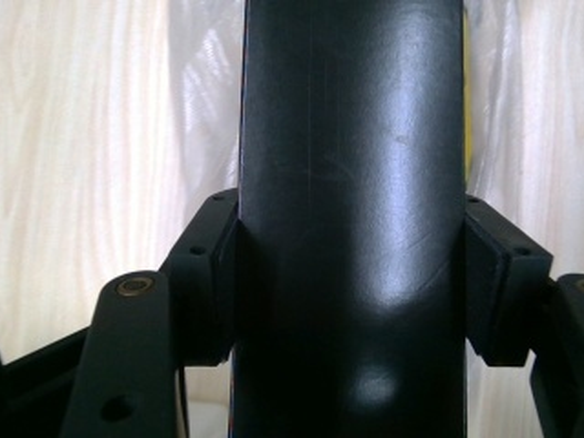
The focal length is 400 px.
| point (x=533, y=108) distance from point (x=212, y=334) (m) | 0.233 |
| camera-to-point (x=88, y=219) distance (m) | 0.271 |
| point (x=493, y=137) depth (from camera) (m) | 0.229 |
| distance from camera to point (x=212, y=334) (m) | 0.081 |
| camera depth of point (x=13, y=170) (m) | 0.282 |
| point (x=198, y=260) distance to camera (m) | 0.075 |
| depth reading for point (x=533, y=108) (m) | 0.226 |
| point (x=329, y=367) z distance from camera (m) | 0.087 |
